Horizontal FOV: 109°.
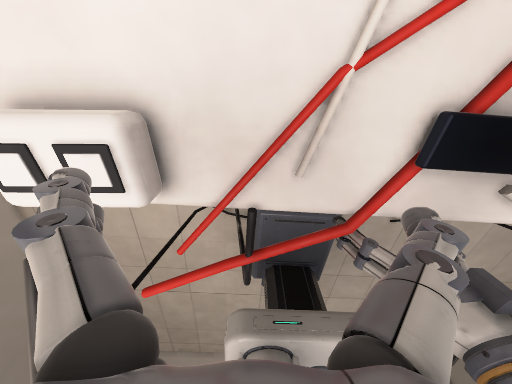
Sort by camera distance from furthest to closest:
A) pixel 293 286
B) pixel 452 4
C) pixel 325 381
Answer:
pixel 293 286 > pixel 452 4 > pixel 325 381

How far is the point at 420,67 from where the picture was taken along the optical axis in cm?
16.2

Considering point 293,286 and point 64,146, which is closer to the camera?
point 64,146

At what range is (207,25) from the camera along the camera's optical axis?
5.84 inches

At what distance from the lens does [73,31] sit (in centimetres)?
15.0

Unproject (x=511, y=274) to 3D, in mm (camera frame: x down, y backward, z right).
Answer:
(664, -1465, 2056)

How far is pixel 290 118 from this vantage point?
7.17 inches

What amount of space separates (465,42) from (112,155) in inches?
12.33

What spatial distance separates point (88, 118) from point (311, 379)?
201 millimetres

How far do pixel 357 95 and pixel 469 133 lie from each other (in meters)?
0.110

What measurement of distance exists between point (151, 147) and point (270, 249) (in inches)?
7.60

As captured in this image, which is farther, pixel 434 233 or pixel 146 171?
pixel 146 171

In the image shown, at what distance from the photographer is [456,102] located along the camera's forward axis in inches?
6.93

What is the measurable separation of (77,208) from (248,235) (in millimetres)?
192

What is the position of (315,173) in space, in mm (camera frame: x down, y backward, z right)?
(-21, -210, 69)

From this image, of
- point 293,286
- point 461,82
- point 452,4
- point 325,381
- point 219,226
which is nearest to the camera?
point 325,381

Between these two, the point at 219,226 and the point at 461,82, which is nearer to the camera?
the point at 461,82

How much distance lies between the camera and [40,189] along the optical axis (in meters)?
0.077

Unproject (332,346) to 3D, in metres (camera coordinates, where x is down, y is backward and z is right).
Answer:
(0.428, -0.504, 0.212)

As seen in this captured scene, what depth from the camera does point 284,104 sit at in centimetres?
17.6

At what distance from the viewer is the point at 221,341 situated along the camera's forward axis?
196.2 centimetres

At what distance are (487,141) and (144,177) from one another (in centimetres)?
32.9

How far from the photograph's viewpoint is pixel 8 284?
44.20 inches
